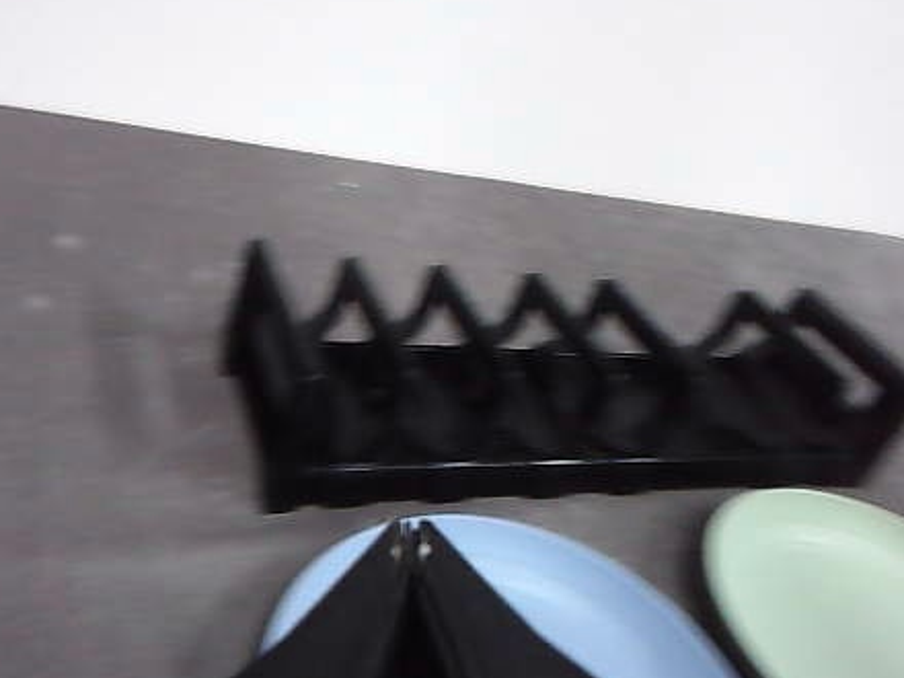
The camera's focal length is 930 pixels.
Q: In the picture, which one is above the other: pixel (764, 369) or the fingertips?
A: Pixel (764, 369) appears above the fingertips in the picture.
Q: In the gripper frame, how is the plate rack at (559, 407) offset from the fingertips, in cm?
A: It's 8.5 cm to the right, 13.5 cm down and 36.9 cm forward in the gripper's frame.
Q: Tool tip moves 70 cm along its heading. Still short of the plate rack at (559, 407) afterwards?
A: No.
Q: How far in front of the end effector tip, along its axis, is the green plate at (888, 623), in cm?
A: The green plate at (888, 623): 29.7 cm.
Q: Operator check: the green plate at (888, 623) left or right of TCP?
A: That's right.
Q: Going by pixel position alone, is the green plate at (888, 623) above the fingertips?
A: No.
